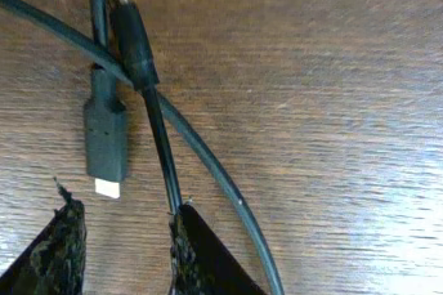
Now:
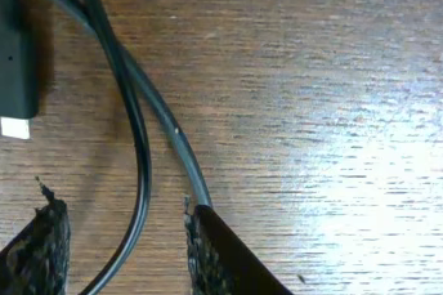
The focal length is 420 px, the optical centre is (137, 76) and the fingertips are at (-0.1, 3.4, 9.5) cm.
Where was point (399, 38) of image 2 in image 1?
out of view
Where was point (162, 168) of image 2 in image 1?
[232, 221]
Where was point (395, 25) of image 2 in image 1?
out of view
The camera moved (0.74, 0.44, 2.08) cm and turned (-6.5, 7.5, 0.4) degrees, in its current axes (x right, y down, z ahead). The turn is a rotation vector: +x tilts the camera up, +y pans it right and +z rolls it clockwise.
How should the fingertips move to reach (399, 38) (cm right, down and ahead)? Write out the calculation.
Same point in image 1: out of view, so can't triangulate
Depth ≈ 10.2 cm
Right of the camera ≈ 6.5 cm
Down from the camera ≈ -1.0 cm
From the fingertips = (right, down, depth) - fingertips = (6.5, -1.0, 10.2) - (-0.1, 3.4, 9.5) = (6.6, -4.4, 0.7) cm
Would the fingertips close on that exact spot? no
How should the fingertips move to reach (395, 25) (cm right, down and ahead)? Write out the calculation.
Same point in image 1: out of view, so can't triangulate
Depth ≈ 10.1 cm
Right of the camera = (x - centre x) × depth / focal length = (395 - 137) × 10.1 / 420 = 6.2 cm
Down from the camera = (y - centre y) × depth / focal length = (25 - 76) × 10.1 / 420 = -1.2 cm
From the fingertips = (right, down, depth) - fingertips = (6.2, -1.2, 10.1) - (-0.1, 3.4, 9.5) = (6.3, -4.6, 0.6) cm
Would the fingertips close on that exact spot? no
